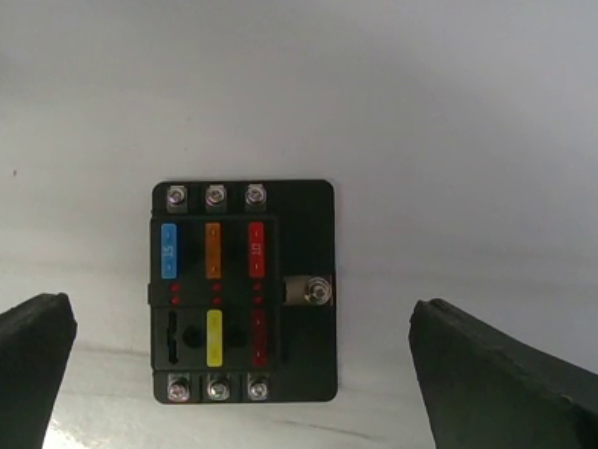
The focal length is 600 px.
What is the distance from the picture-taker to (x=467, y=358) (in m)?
0.117

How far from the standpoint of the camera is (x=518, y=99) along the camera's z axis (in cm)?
24.3

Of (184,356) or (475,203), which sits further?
(475,203)

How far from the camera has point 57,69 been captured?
0.231 metres

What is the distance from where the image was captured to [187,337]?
20.7cm

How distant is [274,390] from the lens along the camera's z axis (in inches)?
8.83

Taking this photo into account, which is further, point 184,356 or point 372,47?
point 372,47

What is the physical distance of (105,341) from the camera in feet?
0.740

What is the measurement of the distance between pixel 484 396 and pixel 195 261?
123 millimetres

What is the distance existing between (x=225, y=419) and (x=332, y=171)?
10.5 centimetres

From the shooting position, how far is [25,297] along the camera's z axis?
0.224 meters

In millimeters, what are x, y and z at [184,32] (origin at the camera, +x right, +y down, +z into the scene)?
(-45, -76, 235)

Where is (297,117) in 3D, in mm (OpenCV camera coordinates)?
(-1, -42, 236)

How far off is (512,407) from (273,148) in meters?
0.156

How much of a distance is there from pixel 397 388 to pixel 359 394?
0.015m

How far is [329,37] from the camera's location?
9.41 inches

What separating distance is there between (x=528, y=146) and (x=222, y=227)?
0.126 m

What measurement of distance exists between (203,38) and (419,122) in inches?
3.59

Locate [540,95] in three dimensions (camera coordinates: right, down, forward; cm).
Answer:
(9.5, -5.1, 24.4)

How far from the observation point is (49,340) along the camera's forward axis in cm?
13.0
